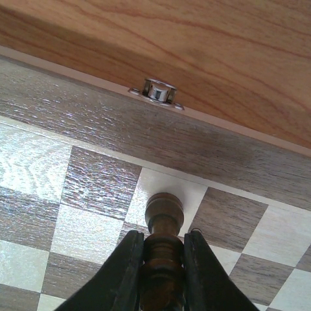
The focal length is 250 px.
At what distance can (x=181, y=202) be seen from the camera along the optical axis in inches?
4.59

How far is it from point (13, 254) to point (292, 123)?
0.513ft

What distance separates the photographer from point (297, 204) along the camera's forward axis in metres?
0.116

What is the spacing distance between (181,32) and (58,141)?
0.072 m

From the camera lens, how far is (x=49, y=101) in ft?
0.330

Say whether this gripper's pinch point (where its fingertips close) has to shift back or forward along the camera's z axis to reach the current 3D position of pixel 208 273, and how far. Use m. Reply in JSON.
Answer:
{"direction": "back", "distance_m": 0.035}

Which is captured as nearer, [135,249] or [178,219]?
[135,249]

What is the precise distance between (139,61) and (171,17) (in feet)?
0.078

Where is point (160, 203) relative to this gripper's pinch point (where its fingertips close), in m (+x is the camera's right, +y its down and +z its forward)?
(-0.002, -0.013, 0.014)

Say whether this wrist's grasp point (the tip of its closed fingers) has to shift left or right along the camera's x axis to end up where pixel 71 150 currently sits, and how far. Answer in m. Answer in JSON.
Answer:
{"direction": "left", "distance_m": 0.039}

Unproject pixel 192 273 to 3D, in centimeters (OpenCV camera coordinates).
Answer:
(0.9, 2.9, 6.1)

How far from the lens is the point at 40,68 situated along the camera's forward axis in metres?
0.098

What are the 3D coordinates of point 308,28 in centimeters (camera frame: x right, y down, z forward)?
(6.9, -5.7, 11.1)

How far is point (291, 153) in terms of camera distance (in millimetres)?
107

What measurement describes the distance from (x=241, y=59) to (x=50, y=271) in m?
0.143

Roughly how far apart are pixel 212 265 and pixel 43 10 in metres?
0.121

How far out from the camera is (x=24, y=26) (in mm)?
113

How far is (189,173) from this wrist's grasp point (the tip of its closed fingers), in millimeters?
32

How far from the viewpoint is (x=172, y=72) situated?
0.119 meters

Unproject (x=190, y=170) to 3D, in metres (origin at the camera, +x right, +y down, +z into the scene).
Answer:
(0.015, 0.006, 0.110)

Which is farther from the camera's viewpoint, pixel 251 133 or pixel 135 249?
pixel 251 133

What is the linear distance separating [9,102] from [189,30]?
0.082 metres

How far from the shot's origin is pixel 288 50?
0.114 metres

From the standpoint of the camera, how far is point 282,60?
0.116 m

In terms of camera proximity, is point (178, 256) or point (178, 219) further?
point (178, 219)

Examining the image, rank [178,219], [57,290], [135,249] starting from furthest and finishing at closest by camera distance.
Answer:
[57,290] → [178,219] → [135,249]

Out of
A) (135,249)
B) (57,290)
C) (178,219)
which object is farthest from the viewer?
(57,290)
